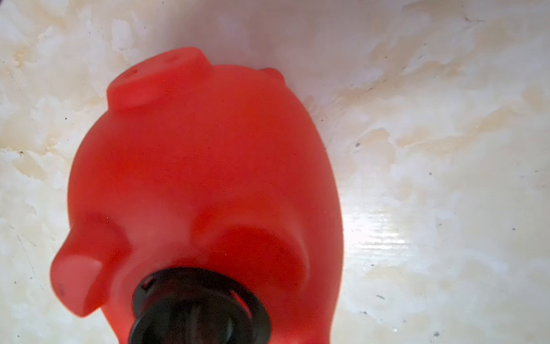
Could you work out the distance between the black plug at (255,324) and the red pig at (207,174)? 4.3 cm.
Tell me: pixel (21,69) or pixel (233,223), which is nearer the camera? Pixel (233,223).
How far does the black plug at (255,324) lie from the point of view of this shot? 9.8 cm.
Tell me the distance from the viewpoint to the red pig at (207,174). 8.8 cm.
